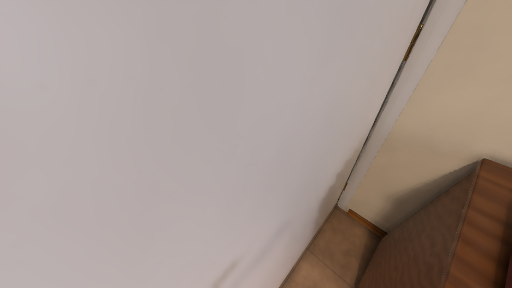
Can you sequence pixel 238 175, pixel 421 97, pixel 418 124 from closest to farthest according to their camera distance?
pixel 238 175
pixel 421 97
pixel 418 124

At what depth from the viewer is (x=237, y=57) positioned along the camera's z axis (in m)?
0.106

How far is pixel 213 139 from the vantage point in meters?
0.123

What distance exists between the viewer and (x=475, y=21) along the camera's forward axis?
39.5 cm

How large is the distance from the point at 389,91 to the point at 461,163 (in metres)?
0.304

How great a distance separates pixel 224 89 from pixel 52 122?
0.072 meters

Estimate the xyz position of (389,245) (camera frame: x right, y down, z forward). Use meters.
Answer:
(0.639, 0.486, 0.911)

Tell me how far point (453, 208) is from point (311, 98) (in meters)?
0.665

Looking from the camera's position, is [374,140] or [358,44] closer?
[358,44]

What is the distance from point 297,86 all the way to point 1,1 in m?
0.160

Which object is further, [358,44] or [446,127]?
[446,127]

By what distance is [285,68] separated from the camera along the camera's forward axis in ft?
0.474

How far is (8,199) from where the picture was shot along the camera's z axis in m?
0.064

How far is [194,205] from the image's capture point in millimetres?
141

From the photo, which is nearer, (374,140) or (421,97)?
(421,97)

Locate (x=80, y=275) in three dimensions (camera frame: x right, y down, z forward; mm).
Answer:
(-90, 67, 97)

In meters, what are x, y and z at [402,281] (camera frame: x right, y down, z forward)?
(0.446, 0.419, 0.580)

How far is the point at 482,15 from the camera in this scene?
0.384 m

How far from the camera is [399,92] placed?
58.0cm

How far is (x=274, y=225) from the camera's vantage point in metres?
0.341

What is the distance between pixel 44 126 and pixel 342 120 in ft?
1.209

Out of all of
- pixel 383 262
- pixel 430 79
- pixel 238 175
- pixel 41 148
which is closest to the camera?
pixel 41 148

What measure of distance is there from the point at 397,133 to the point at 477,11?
1.205 ft
